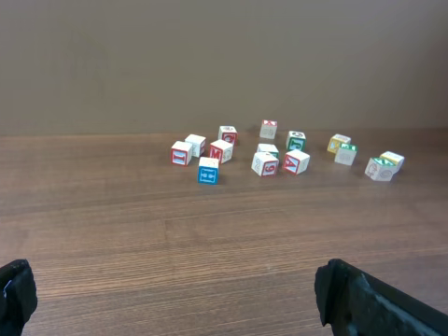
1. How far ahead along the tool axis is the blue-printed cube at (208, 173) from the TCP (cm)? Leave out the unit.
34.2
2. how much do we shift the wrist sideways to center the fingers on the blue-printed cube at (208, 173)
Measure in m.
0.042 to the right
